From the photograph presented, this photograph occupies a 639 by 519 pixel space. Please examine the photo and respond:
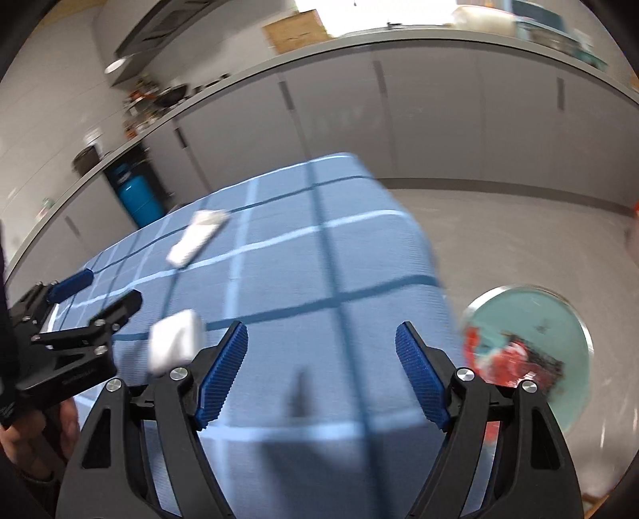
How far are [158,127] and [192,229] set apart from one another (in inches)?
61.58

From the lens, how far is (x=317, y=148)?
112.7cm

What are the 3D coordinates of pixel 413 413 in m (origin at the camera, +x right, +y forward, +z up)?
(0.057, 0.122, -0.092)

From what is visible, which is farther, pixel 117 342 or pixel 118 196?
pixel 118 196

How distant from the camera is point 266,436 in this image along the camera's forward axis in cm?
13.3

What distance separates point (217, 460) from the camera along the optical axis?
124 millimetres

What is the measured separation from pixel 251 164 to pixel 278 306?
1.300 metres

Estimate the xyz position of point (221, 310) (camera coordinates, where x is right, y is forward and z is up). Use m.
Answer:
(-0.100, 0.234, -0.048)

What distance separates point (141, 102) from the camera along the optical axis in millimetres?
1508

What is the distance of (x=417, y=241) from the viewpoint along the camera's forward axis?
0.765ft

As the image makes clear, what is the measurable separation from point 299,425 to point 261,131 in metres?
1.303

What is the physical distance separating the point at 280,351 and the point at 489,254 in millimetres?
883

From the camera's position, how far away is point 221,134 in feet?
3.928

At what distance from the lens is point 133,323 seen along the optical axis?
0.256 m

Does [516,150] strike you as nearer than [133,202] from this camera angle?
Yes

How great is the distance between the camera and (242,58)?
124.6cm

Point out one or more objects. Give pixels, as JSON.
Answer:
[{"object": "bin", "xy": [575, 315]}]

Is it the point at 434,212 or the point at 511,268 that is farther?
the point at 434,212
